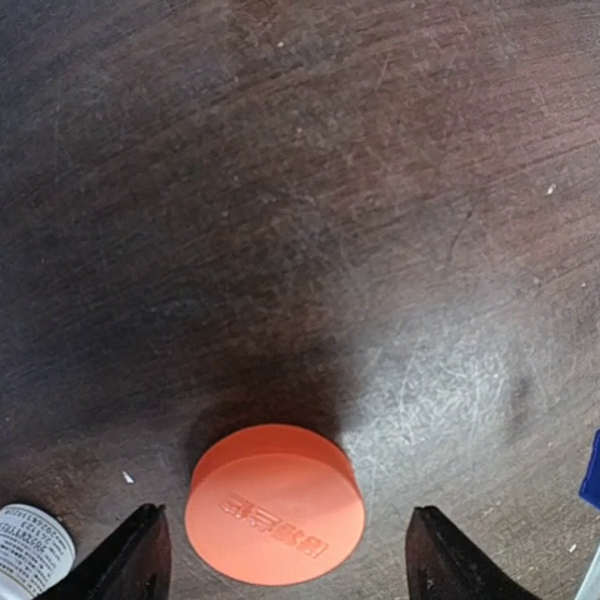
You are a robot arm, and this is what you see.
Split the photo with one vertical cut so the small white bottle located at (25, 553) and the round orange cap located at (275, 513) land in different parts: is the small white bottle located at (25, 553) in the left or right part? left
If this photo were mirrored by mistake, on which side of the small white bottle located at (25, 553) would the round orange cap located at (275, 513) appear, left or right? left
